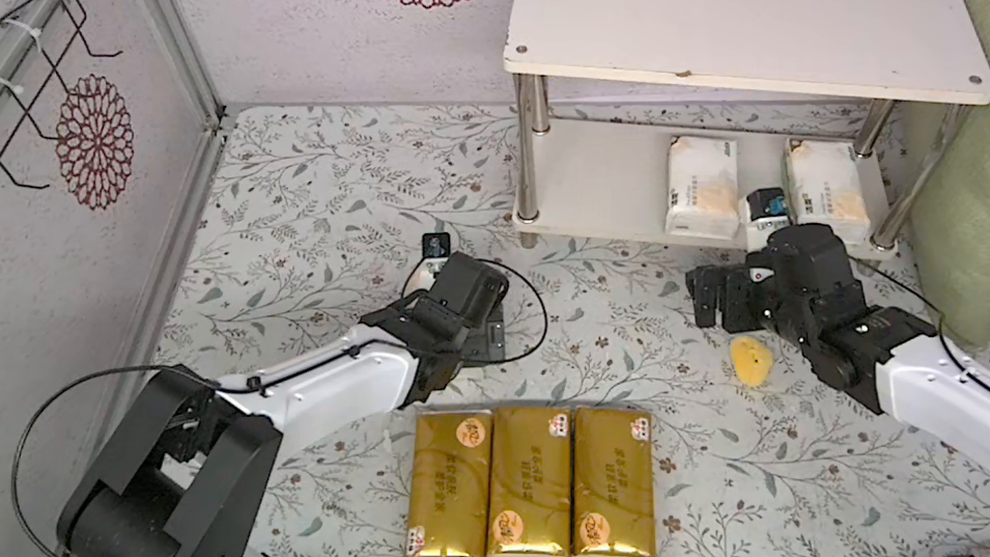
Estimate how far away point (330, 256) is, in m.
1.06
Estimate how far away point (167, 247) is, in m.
1.13
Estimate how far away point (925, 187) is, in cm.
89.6
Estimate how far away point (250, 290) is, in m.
1.02
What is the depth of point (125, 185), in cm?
104.6
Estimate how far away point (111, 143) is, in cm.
101.5
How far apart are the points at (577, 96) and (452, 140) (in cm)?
22.7
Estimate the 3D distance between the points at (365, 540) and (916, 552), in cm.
58.9
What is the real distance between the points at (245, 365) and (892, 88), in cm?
81.2
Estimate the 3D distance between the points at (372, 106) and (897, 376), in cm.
89.7
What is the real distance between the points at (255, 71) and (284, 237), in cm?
30.6
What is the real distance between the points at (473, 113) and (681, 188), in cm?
40.0
